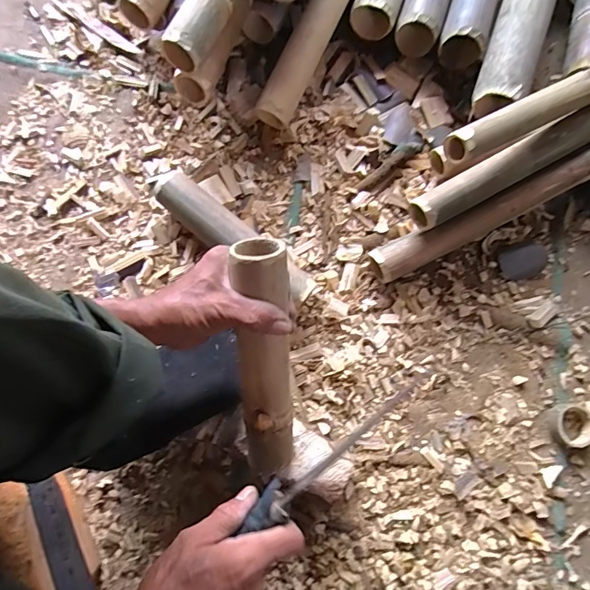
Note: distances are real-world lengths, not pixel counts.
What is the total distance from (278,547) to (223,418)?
0.689 ft

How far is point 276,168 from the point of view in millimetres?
631

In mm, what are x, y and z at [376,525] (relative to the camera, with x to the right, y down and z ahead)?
(103, 293, 534)

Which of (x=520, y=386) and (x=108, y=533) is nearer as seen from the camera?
(x=108, y=533)

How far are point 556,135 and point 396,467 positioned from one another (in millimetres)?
474

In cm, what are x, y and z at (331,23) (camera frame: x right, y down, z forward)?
(5.2, -39.2, 60.8)

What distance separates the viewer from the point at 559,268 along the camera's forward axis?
613 mm

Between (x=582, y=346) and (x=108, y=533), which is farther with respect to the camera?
(x=582, y=346)

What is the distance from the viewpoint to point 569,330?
0.59 meters

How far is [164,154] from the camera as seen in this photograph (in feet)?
2.06

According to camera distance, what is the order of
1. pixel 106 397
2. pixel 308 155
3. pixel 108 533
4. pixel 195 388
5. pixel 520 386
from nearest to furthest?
1. pixel 106 397
2. pixel 195 388
3. pixel 108 533
4. pixel 520 386
5. pixel 308 155

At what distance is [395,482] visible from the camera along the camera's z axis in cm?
54.4

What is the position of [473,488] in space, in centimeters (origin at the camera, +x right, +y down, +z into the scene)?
(23.0, 24.9, 54.4)

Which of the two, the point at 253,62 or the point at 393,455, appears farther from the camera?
the point at 253,62

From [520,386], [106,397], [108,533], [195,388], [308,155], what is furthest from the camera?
[308,155]

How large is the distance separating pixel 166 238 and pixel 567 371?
589 mm

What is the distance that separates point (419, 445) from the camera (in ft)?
1.82

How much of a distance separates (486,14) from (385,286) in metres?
0.42

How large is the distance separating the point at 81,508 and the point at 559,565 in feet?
1.99

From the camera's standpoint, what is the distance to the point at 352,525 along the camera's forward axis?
536mm

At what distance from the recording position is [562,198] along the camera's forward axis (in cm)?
63.0

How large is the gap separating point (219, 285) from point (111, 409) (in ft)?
0.50

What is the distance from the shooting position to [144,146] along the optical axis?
2.058ft
